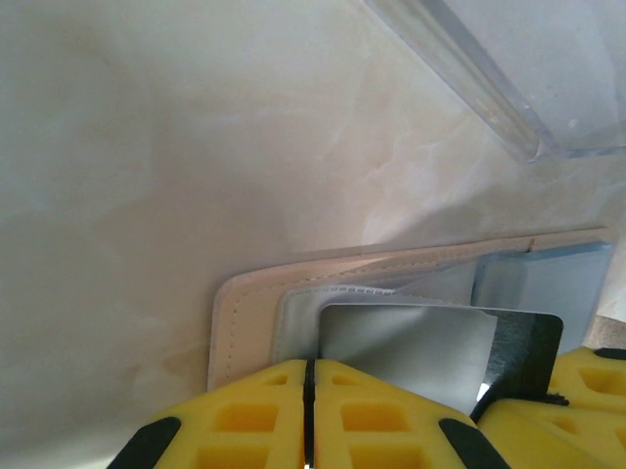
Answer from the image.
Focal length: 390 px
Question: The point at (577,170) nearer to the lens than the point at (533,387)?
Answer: No.

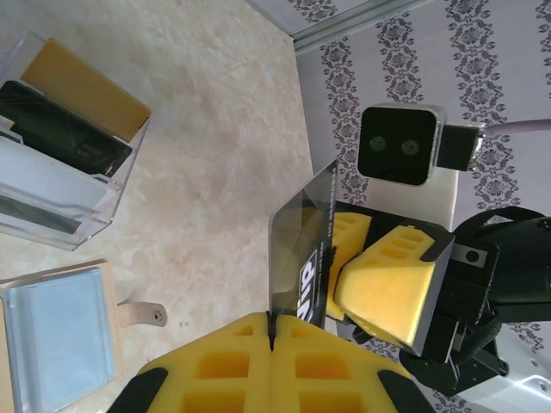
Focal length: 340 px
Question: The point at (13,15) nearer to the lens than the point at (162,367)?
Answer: No.

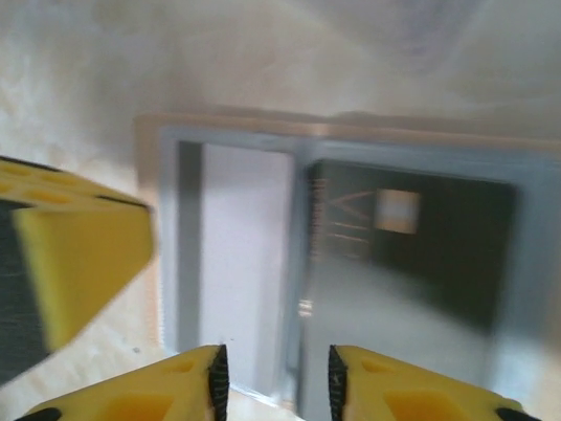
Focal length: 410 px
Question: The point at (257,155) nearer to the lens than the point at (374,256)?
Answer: No.

